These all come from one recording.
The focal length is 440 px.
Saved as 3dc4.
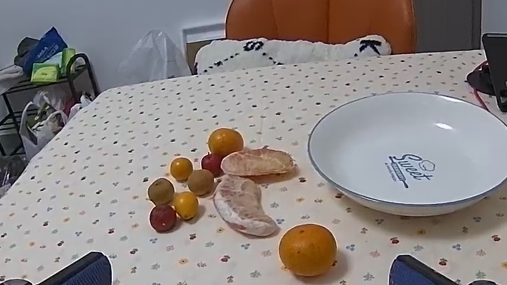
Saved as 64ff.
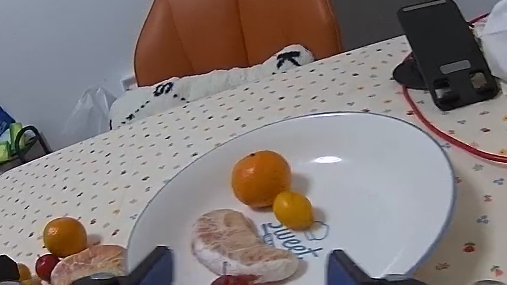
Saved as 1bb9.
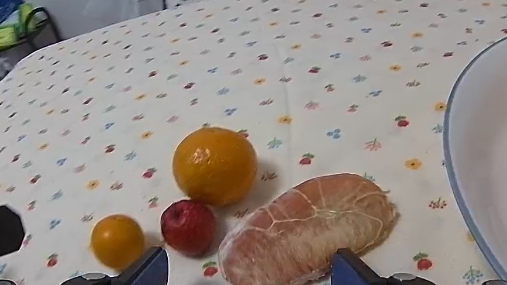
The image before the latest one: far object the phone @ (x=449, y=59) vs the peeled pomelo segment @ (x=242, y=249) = phone
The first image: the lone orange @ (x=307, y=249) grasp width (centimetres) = 4.4
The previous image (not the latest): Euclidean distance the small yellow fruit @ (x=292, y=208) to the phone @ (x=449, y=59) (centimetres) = 21.6
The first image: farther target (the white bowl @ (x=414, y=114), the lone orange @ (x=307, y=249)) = white bowl
